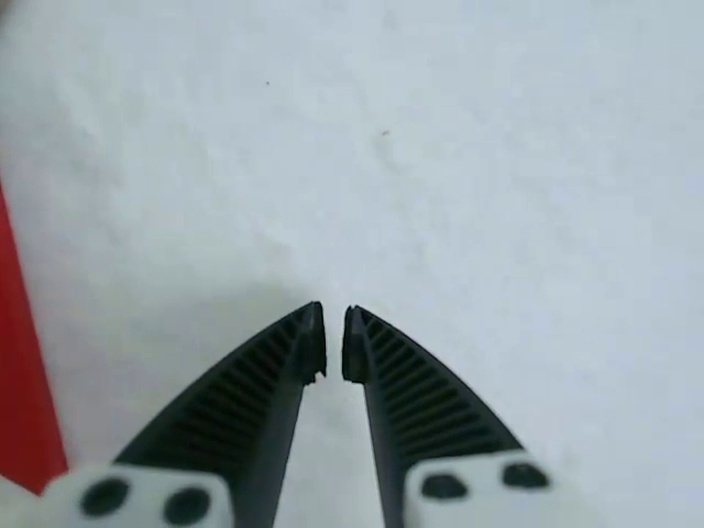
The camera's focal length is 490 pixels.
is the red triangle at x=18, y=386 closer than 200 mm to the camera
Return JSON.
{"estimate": true}
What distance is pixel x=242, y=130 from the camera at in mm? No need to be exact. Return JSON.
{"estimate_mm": 129}
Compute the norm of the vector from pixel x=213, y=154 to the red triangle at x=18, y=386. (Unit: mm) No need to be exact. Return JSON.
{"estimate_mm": 77}
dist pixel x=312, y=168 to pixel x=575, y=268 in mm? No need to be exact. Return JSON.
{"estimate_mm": 83}
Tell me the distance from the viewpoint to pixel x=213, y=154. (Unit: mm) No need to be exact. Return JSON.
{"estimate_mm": 129}
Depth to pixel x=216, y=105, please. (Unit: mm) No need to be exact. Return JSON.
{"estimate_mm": 128}
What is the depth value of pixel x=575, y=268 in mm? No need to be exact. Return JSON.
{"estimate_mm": 148}
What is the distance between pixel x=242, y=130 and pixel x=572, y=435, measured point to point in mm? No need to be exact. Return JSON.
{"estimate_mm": 127}
